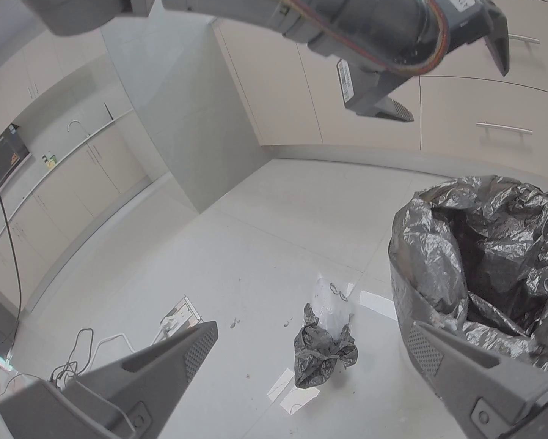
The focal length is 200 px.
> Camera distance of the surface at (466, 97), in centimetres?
29.0 centimetres.
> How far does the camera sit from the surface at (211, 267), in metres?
The camera is 0.612 metres from the surface at (211, 267).
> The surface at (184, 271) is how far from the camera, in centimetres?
About 64.9 centimetres.
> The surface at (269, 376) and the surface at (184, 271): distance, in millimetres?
464 millimetres
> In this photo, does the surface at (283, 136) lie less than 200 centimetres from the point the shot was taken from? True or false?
true
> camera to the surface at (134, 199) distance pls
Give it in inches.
The surface at (134, 199) sits about 70.6 inches away.
